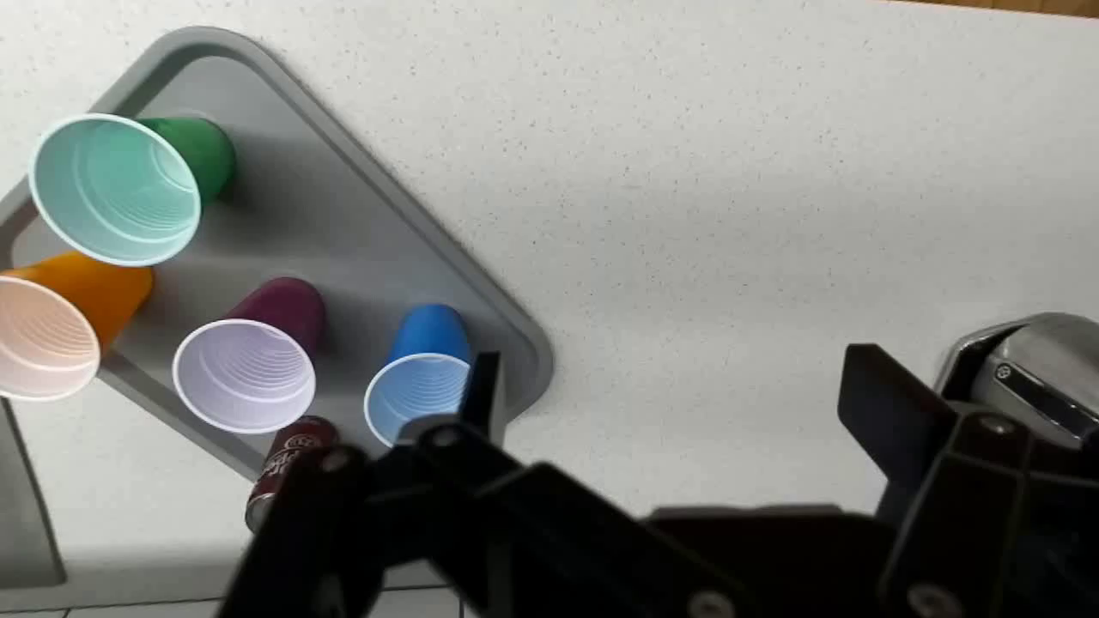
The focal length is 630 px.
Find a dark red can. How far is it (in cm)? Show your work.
Pixel: (322, 432)
Edges: (246, 504), (323, 419)
Apparent size = √((323 - 246)² + (504 - 419)²) = 115 px
Physical size ≈ 10.2 cm
Distance from the camera = focal length · physical size / apparent size = 630 · 10.2 / 115 = 55.9 cm
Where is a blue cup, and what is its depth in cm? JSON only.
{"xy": [417, 387], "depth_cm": 50.9}
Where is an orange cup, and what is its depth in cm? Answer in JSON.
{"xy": [74, 297], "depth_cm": 40.7}
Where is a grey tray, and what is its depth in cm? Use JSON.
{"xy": [314, 220], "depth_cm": 51.4}
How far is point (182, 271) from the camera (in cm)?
51.8
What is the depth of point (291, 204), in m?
0.506
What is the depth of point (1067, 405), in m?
0.567
